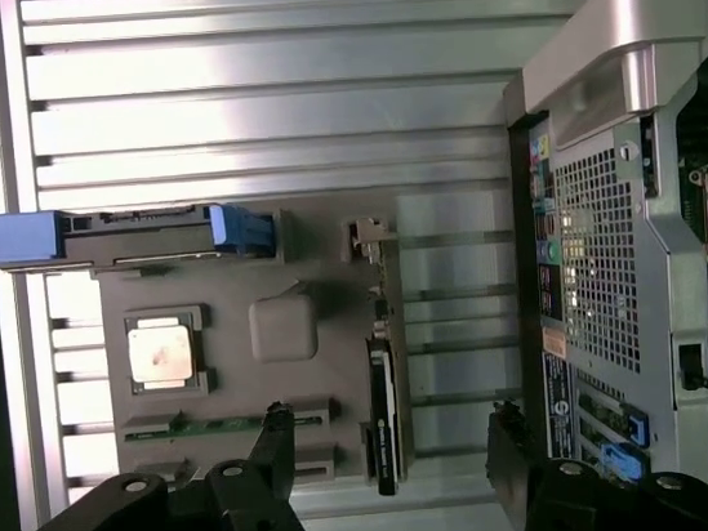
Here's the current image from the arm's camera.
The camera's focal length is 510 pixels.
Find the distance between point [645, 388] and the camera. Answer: About 23.3 cm
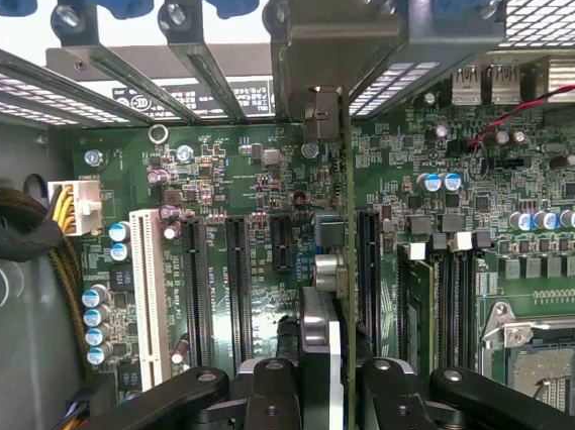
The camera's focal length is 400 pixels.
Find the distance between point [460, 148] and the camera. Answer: About 18.5 cm
